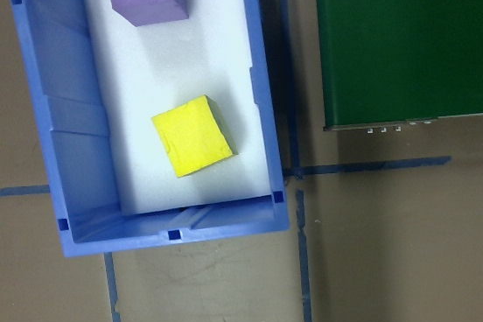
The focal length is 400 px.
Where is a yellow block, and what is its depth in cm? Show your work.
Pixel: (193, 135)
Endpoints: (179, 106), (205, 167)
Size in the image = sqrt((205 - 179)^2 + (167 - 106)^2) = 66 px
True size: about 6.4 cm
Distance = focal length * true size / size in the image = 400 * 6.4 / 66 = 38.8 cm
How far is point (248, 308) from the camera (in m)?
0.522
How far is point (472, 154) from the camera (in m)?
0.489
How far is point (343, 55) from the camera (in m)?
0.402
